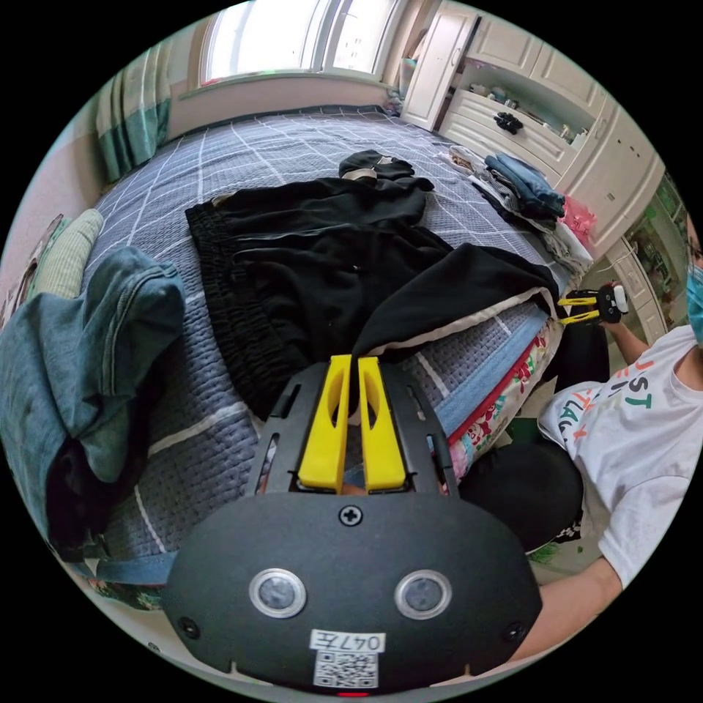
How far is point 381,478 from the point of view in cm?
6.2

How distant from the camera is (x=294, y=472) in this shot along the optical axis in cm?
6.3

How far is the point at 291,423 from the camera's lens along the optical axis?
79 millimetres

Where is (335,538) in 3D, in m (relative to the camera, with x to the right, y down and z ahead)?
(-0.005, 0.047, 0.041)

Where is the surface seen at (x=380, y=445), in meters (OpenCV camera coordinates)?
(0.010, 0.033, 0.073)

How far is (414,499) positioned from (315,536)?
29mm

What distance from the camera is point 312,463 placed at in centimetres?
6.6

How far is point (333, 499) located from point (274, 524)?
18 mm

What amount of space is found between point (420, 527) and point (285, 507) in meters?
0.037

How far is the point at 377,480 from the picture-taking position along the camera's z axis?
2.43 inches

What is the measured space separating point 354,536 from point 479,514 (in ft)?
0.121

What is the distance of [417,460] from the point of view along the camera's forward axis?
0.067m

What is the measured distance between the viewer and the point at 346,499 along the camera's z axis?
0.050 metres

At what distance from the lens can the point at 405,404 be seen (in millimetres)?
89

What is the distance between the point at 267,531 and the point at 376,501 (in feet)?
0.103

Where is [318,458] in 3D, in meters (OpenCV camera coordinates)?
(-0.012, 0.036, 0.068)

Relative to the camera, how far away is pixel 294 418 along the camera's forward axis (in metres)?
0.082

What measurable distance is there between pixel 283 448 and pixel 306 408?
0.021m
